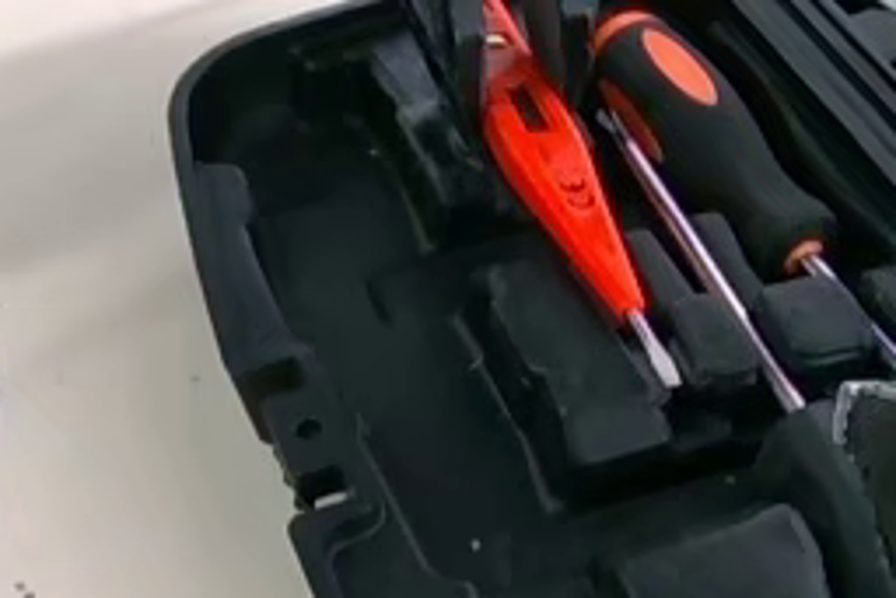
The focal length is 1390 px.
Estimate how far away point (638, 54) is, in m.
0.315
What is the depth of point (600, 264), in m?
0.269
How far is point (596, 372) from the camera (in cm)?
25.7
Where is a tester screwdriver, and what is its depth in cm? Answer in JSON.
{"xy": [666, 89], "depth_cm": 30.7}
